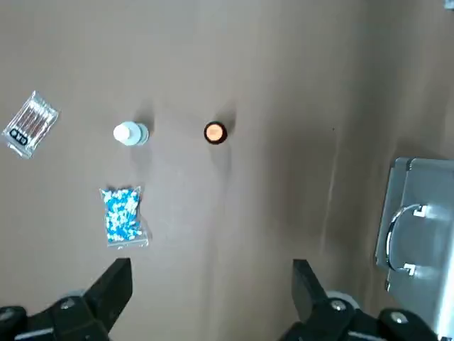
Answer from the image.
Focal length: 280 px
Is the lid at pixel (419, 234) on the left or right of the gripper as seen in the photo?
Easy: right.

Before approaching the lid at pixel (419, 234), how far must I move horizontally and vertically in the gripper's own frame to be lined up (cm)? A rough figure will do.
You'd move 30 cm right and 8 cm down.

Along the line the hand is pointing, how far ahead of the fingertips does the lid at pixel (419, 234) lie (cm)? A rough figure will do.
About 27 cm.

